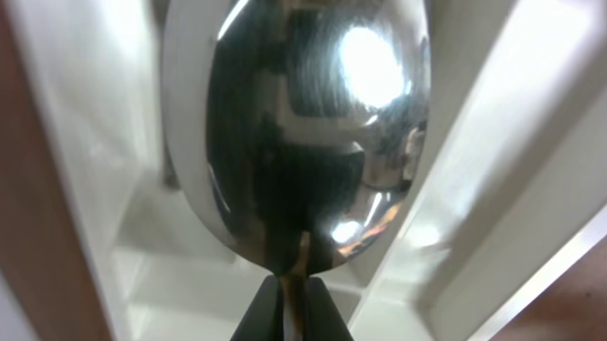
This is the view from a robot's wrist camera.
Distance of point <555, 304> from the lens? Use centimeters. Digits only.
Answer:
35.8
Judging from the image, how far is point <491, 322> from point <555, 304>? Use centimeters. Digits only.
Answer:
10.8
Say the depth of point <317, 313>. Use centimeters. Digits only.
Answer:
7.1
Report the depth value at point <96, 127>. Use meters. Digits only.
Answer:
0.215
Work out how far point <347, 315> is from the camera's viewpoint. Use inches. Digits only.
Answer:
12.6
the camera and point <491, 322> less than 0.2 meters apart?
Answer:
no
